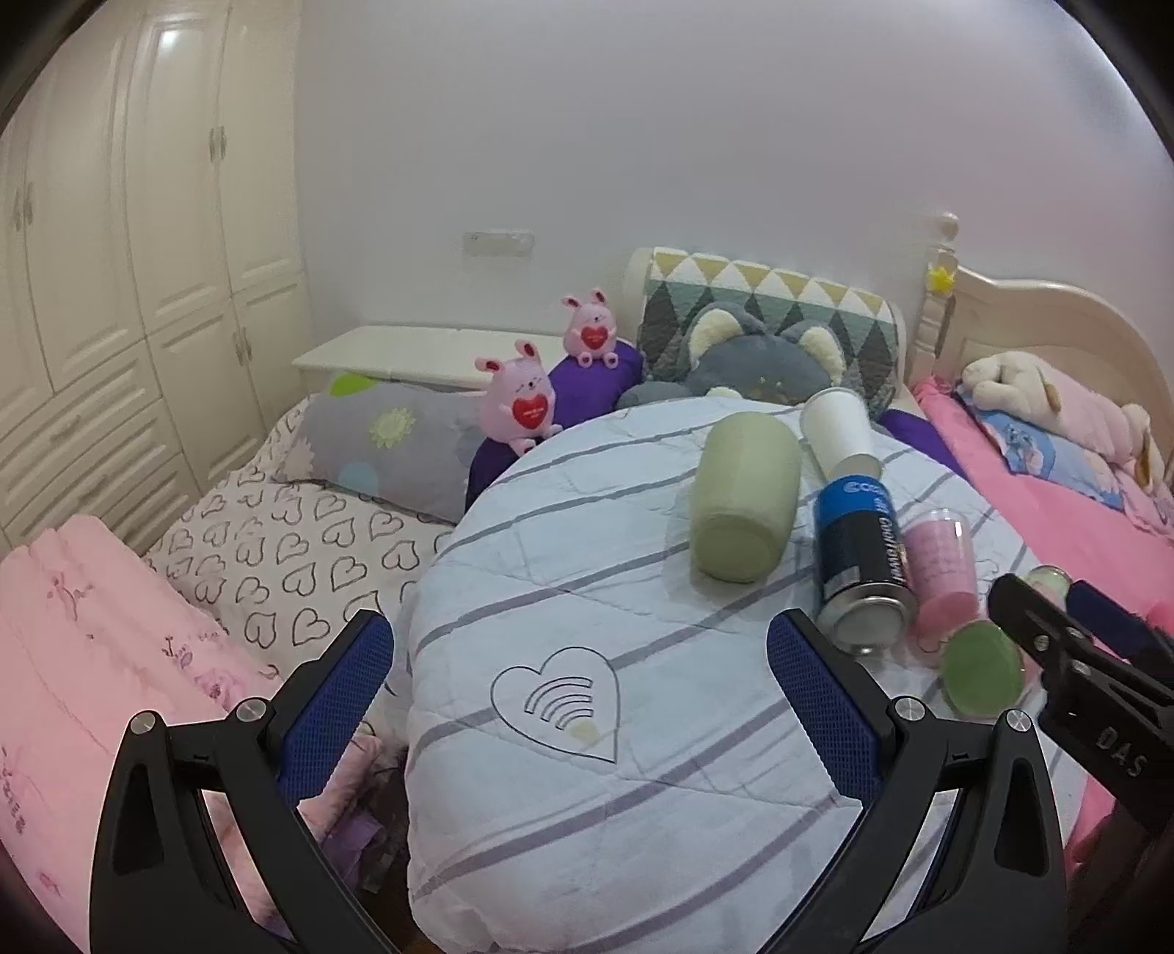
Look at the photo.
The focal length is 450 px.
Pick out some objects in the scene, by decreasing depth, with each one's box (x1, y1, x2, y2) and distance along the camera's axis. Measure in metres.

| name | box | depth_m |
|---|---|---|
| gray pillow | [274, 373, 484, 524] | 0.969 |
| gray plush toy | [617, 304, 845, 408] | 0.901 |
| pink plush pig | [562, 288, 619, 368] | 0.900 |
| pink plush pig | [475, 340, 563, 456] | 0.624 |
| white paper cup | [800, 387, 882, 482] | 0.353 |
| green round lid | [691, 514, 782, 583] | 0.257 |
| light green jar | [690, 412, 801, 583] | 0.253 |
| pink plastic cup | [903, 509, 981, 655] | 0.228 |

